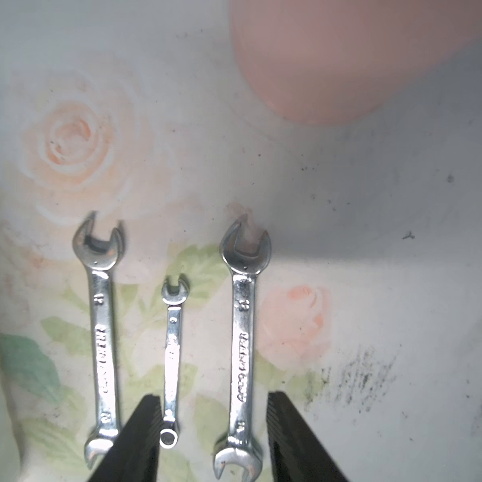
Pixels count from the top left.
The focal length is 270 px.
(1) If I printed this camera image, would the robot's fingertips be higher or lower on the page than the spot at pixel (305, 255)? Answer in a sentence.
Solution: In the camera image, the robot's fingertips appear lower than the spot at pixel (305, 255).
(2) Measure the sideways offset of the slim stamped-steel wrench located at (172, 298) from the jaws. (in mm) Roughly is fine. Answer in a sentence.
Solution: The lateral offset of the slim stamped-steel wrench located at (172, 298) from the gripper fingertips is 19 millimetres left.
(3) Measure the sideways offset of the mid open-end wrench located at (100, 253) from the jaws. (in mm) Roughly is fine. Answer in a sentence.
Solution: The lateral offset of the mid open-end wrench located at (100, 253) from the gripper fingertips is 58 millimetres left.
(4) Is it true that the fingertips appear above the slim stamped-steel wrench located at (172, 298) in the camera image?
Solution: No.
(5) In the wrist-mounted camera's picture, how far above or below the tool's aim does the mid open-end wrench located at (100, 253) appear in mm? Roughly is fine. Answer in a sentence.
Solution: According to the wrist camera, the mid open-end wrench located at (100, 253) sits relative to the claw's center line at 19 millimetres up.
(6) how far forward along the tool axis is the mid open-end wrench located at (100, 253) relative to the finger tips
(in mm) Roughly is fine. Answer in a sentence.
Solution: Ignoring sideways offset, the mid open-end wrench located at (100, 253) is ahead of the fingertips along the gripper's axis by 67 millimetres.
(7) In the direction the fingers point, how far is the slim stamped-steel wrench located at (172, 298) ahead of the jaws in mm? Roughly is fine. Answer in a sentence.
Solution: Along where the gripper points, the separation between its tips and the slim stamped-steel wrench located at (172, 298) is 61 millimetres.
